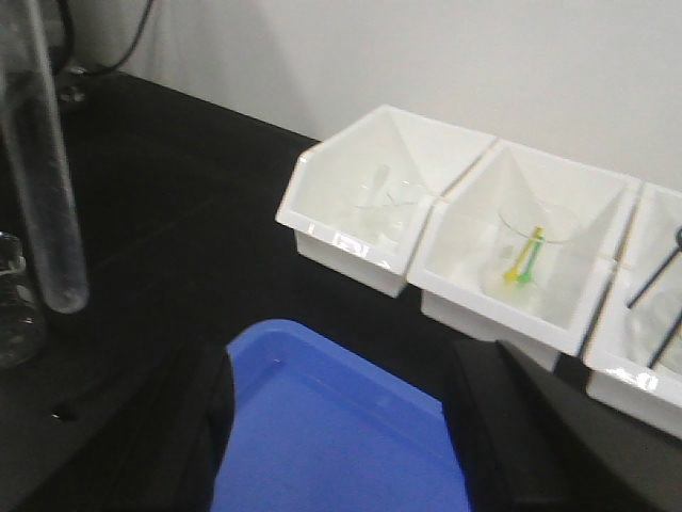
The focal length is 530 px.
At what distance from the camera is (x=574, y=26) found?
1.910 feet

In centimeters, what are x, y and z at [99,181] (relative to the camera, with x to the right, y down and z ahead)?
(-33.5, -8.1, 73.6)

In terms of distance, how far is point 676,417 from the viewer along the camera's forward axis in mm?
410

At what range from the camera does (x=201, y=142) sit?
0.854 m

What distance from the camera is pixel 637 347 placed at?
18.14 inches

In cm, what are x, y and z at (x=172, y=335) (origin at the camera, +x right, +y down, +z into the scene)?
(-16.3, 9.2, 51.0)

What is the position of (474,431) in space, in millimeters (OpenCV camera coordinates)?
(23, 33, 92)

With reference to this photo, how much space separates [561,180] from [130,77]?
0.842 metres

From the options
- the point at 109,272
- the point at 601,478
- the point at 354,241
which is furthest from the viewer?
the point at 109,272

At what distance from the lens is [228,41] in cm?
86.7

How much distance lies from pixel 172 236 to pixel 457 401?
0.585 m

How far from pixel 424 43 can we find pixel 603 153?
0.260 metres

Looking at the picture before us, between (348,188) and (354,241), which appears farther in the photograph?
(348,188)

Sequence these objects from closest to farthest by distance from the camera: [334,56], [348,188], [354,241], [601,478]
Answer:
[601,478] → [354,241] → [348,188] → [334,56]

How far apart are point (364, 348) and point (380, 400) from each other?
0.087 m

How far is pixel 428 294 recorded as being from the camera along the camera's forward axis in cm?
50.7

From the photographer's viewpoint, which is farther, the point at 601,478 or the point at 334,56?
the point at 334,56

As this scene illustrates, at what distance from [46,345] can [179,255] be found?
0.168m

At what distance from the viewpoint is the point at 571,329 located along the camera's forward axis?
43.7 centimetres

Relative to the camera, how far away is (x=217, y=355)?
0.363ft

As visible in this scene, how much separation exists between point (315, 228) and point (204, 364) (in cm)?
45.0

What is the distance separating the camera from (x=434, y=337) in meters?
0.525

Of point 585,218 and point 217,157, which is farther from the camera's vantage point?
point 217,157
